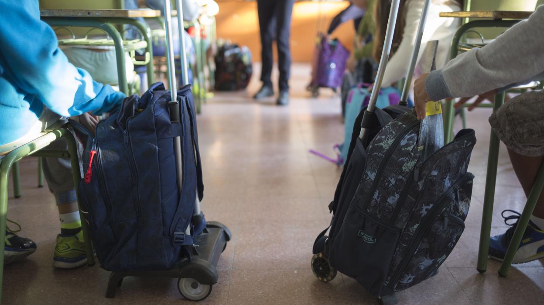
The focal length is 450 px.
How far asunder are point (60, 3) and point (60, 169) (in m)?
0.55

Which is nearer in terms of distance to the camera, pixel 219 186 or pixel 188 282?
pixel 188 282

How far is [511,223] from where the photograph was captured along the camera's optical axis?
5.16 feet

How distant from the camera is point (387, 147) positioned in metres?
1.01

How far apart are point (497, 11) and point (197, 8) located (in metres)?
1.74

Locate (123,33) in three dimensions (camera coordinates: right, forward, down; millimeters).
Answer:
(-539, 1635, -431)

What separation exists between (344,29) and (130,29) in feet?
16.1

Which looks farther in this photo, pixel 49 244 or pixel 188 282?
pixel 49 244

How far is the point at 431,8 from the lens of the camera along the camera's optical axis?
5.96ft

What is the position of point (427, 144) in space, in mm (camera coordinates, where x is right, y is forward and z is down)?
(354, 1026, -17)

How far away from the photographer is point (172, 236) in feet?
3.59

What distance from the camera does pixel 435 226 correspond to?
103 cm

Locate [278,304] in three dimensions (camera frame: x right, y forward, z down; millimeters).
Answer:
(16, 1157, 389)

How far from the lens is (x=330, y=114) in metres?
3.44

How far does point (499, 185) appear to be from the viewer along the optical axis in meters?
1.95

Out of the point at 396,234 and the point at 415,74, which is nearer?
the point at 396,234

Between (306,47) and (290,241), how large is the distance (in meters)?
5.37

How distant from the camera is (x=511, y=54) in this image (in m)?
0.91

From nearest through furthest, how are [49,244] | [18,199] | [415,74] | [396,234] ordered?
[396,234] < [49,244] < [18,199] < [415,74]

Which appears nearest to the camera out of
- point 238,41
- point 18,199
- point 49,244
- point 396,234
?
point 396,234

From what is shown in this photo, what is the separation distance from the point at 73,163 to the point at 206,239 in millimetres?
411

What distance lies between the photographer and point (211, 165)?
223 cm

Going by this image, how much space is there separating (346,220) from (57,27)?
1253 mm
